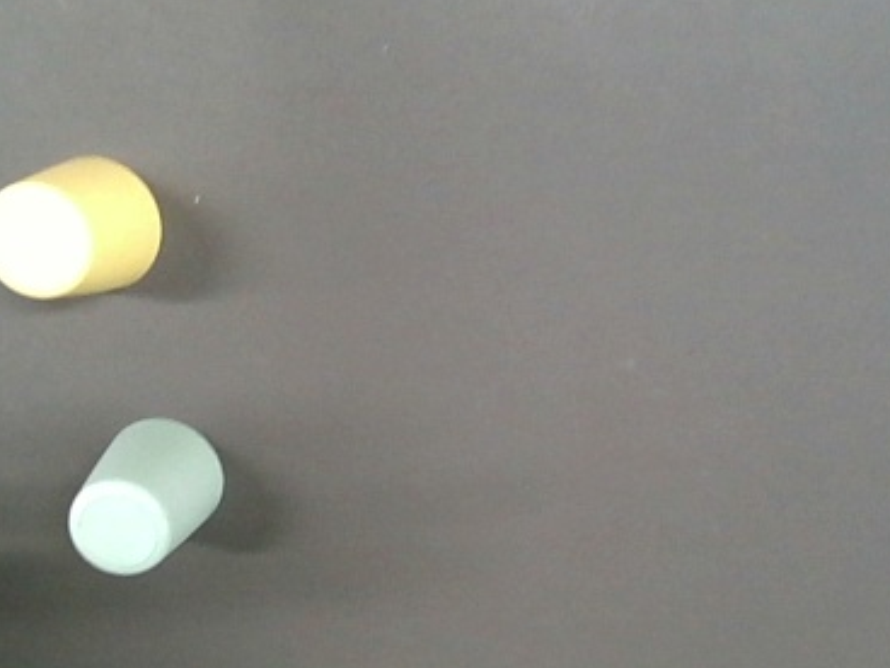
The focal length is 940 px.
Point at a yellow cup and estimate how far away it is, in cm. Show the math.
Position in the image: (68, 231)
Endpoints: (50, 168), (92, 295)
Size in pixels = √((92 − 50)² + (295 − 168)²) = 134 px
Real size ≈ 6.7 cm
Depth = focal length × real size ÷ size in pixels = 940 × 6.7 ÷ 134 = 47.0 cm
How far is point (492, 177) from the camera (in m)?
0.530
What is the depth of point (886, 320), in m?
0.551
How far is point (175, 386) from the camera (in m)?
0.575
